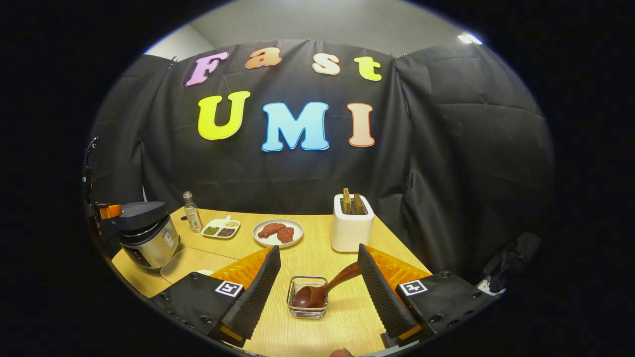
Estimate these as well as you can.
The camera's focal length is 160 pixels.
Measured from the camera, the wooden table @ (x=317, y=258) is 47.2 cm away.
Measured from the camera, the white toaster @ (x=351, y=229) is 46.7 cm away.
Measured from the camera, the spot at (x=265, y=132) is 81.9 cm away.
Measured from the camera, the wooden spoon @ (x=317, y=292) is 21.3 cm away.
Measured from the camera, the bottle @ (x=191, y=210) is 50.6 cm away.
